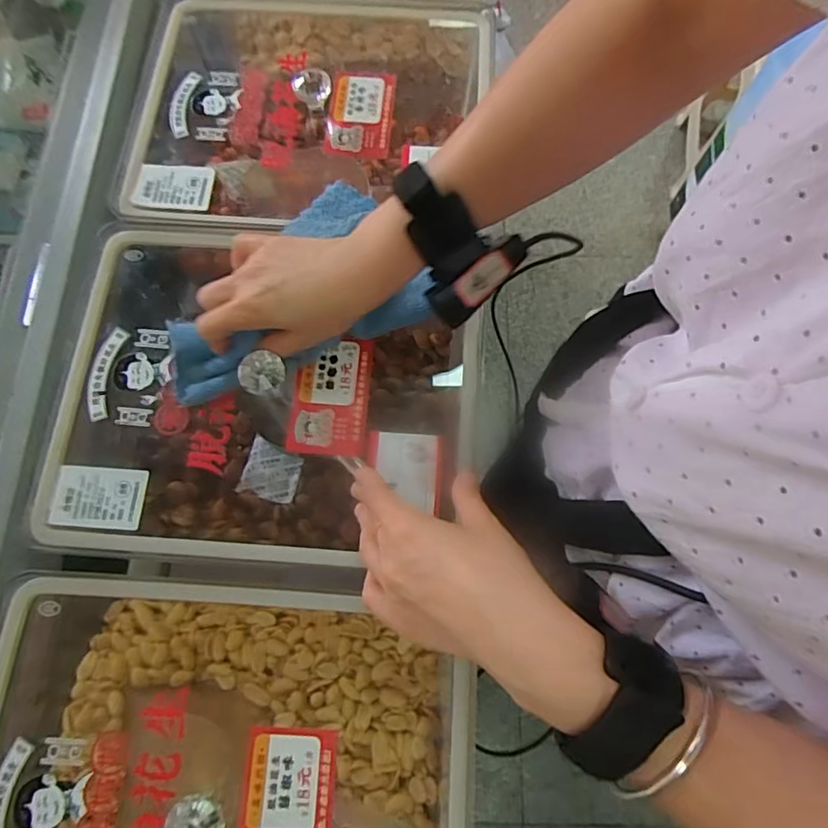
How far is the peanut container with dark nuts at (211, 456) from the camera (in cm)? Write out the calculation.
Edges: (56, 414), (459, 414)
Actual span ≈ 32.5 cm
Span in pixels = 459 − 56 = 403 px
Focal length ≈ 550 px
Distance = focal length × actual span ÷ span in pixels = 550 × 32.5 ÷ 403 = 44.4 cm
